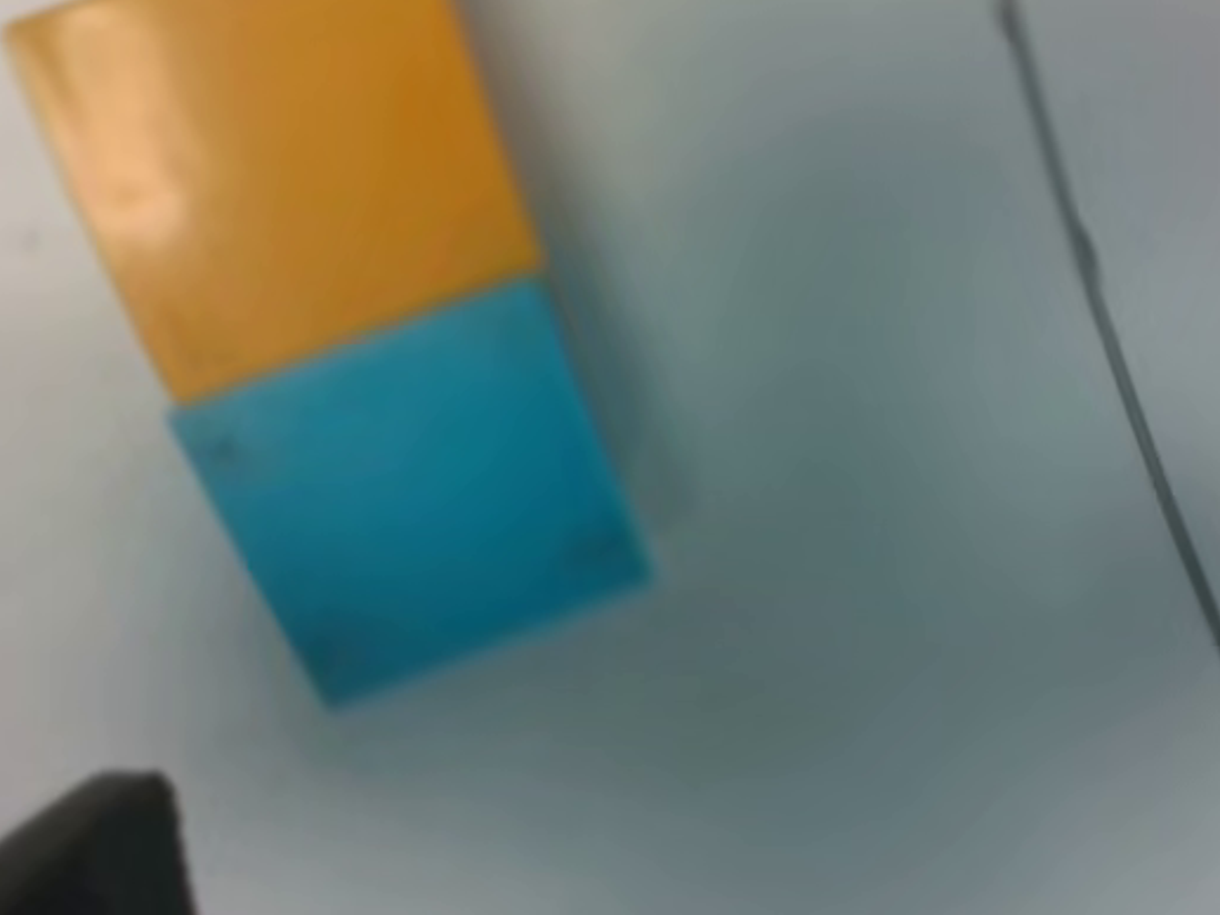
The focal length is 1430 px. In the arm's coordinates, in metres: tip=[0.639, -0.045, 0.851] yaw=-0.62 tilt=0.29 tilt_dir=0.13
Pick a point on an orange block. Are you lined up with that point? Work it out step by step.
Orange block: at (279, 140)
Where the gripper would land: (621, 626)
Gap right in the image ≈ -0.037 m
Gap up in the image ≈ 0.055 m
Image right, in the arm's axes = (cos(yaw), sin(yaw)) = (cos(-0.62), sin(-0.62)) = (0.814, -0.581)
Image up, in the arm's axes = (-sin(yaw), cos(yaw)) = (0.581, 0.814)
Move = gap right × image right + gap up × image up = -0.037 × (0.814, -0.581) + 0.055 × (0.581, 0.814) = (0.002, 0.066) m
New position = tip + move = (0.639, -0.045) + (0.002, 0.066) = (0.641, 0.021) m
Distance to move = √(0.002² + 0.066²) = 0.066 m
Lined up (within 0.02 m)? 0.066 ≥ 0.02, so no
